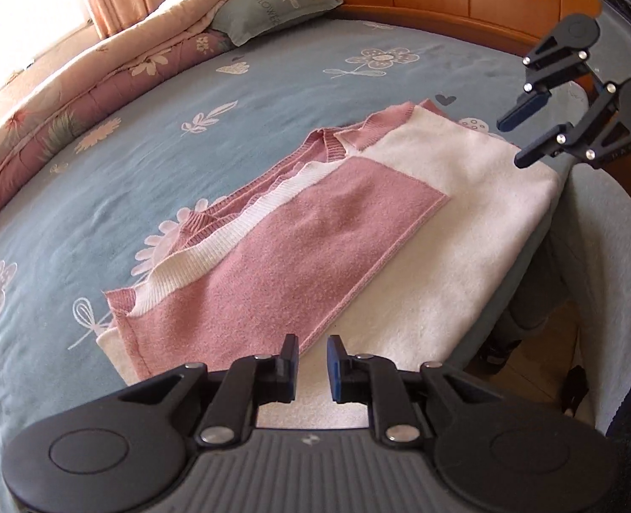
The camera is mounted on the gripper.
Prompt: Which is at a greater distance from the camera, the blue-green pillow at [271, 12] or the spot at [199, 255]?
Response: the blue-green pillow at [271, 12]

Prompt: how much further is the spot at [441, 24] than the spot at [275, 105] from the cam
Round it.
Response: 7 inches

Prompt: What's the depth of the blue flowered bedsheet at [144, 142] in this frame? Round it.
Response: 21 inches

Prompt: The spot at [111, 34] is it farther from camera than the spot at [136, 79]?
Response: yes

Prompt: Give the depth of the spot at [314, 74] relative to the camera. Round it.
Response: 23 inches

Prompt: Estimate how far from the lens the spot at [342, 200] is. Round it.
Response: 12 inches

